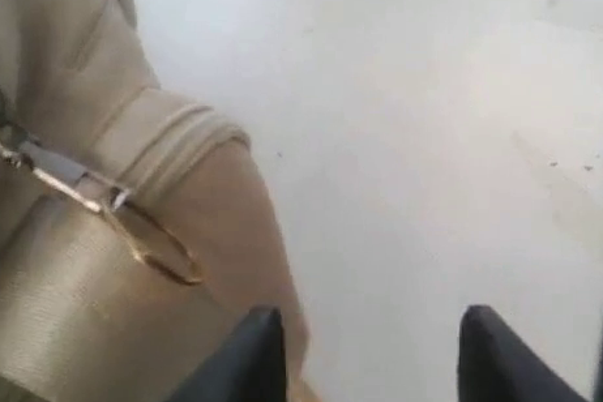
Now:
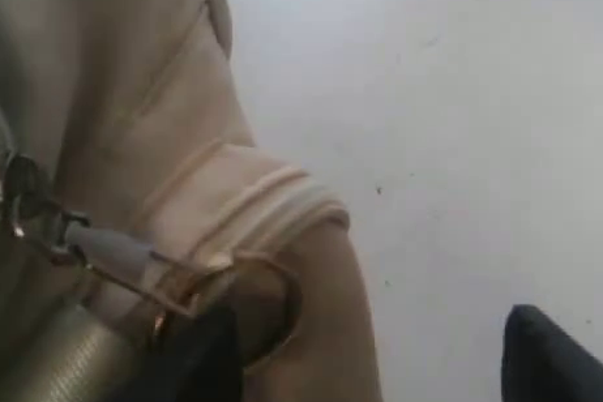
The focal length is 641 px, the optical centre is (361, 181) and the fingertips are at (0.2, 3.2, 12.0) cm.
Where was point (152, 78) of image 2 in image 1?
[81, 43]
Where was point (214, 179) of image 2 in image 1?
[142, 112]
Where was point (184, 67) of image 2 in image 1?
[104, 34]
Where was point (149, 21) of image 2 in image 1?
[72, 1]
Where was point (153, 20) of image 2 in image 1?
[75, 0]
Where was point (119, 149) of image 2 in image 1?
[65, 94]
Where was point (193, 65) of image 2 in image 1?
[110, 33]
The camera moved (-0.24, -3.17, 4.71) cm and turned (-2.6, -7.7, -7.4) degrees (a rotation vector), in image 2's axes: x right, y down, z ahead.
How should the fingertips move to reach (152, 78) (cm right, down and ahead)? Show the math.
In image 1: (81, 43)
Lens distortion: small
With the camera's turn undone = (81, 43) rotated by (2.6, 7.7, 7.4) degrees = (196, -9)
Disparity in y = -9 − 78 = -87 px
Pixels from centre = -9 − 181 = -190 px
Depth = (focal length × move down − pixels from centre × move ahead) / disparity = (641 × (-3.17) − (-190) × 4.71) / (-87) = (-2031.97 − (-894.9)) / (-87) = -1137.07 / (-87) = 13.1 cm
Right of the camera = (x − centre x) × depth / focal length = (152 − 361) × 13.1 / 641 = -4.3 cm
Down from the camera = (y − centre y) × depth / focal length = (78 − 181) × 13.1 / 641 = -2.1 cm
From the fingertips = (right, down, depth) − fingertips = (-4.3, -2.1, 13.1) − (0.2, 3.2, 12.0) = (-4.5, -5.3, 1.1) cm
Is that point where the fingertips would close? no
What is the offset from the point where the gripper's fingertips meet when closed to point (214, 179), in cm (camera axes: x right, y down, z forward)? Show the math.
In image 1: (142, 112)
Lens distortion: small
With the camera's turn undone = (142, 112) rotated by (2.6, 7.7, 7.4) degrees = (245, 64)
Disparity in y = 64 − 179 = -115 px
Pixels from centre = 64 − 181 = -117 px
Depth = (focal length × move down − pixels from centre × move ahead) / disparity = (641 × (-3.17) − (-117) × 4.71) / (-115) = (-2031.97 − (-551.07)) / (-115) = -1480.9 / (-115) = 12.9 cm
Right of the camera = (x − centre x) × depth / focal length = (214 − 361) × 12.9 / 641 = -3.0 cm
Down from the camera = (y − centre y) × depth / focal length = (179 − 181) × 12.9 / 641 = 0.0 cm
From the fingertips = (right, down, depth) − fingertips = (-3.0, 0.0, 12.9) − (0.2, 3.2, 12.0) = (-3.2, -3.2, 0.9) cm
Is that point where the fingertips would close? no
